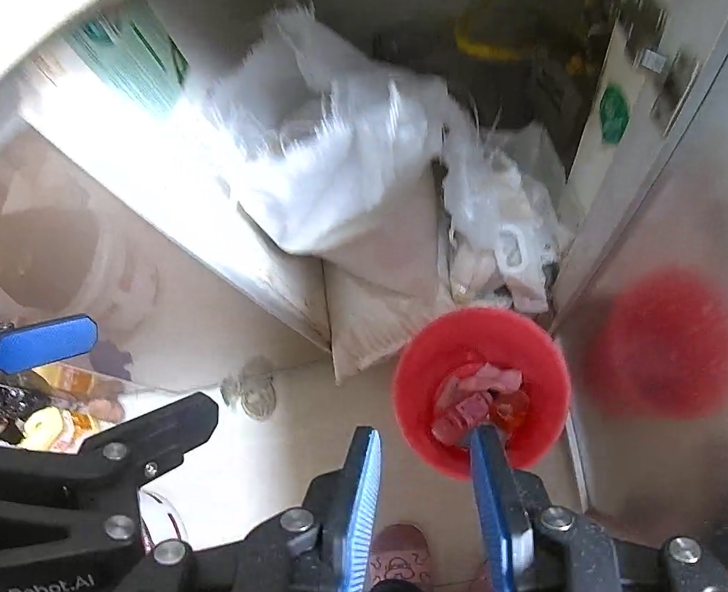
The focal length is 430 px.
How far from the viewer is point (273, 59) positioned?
0.33m

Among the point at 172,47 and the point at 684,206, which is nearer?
the point at 684,206

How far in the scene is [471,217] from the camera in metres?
0.46

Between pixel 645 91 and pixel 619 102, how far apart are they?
0.05 m

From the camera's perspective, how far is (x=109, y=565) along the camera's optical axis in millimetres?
59

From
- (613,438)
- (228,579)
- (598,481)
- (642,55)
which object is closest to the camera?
(228,579)

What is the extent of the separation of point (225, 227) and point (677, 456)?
445 millimetres

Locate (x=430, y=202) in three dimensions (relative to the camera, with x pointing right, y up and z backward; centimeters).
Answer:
(7.8, 11.4, -50.2)

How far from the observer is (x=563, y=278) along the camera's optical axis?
483 mm

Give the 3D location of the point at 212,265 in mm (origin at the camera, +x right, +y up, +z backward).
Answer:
(-132, 28, -354)

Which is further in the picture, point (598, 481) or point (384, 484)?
point (384, 484)

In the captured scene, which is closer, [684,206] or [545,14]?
[684,206]

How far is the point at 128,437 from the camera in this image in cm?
9.4

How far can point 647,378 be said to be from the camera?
313mm

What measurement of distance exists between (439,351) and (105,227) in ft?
1.47

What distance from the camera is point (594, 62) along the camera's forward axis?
0.31 meters

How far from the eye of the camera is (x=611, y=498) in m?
0.46

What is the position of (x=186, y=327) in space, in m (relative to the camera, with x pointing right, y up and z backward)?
(-0.216, -0.034, -0.483)

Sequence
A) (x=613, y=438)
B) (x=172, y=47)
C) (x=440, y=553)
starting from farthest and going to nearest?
(x=440, y=553) > (x=613, y=438) > (x=172, y=47)

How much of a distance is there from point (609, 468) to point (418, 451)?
0.844ft

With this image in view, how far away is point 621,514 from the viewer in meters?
0.41

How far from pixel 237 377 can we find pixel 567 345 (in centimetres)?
59.1

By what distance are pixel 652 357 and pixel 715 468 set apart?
0.382 ft
